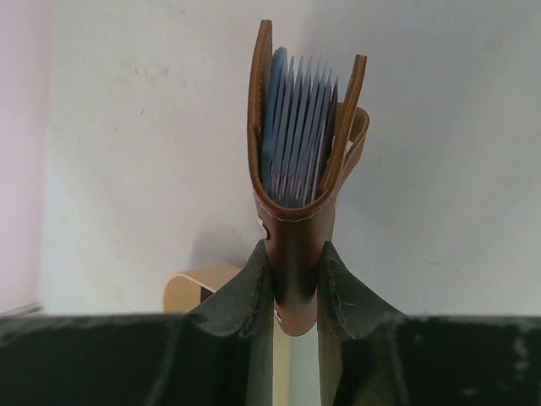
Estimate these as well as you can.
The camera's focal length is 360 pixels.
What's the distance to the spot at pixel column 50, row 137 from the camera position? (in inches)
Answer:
around 21.5 in
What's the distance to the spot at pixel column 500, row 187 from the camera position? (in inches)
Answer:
around 5.9 in
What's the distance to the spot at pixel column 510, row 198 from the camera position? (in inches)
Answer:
around 5.8 in
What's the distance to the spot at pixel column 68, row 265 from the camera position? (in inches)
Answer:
around 22.6 in
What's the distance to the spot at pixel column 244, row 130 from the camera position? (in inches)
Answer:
around 10.1 in
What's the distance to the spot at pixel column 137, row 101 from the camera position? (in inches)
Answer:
around 14.0 in
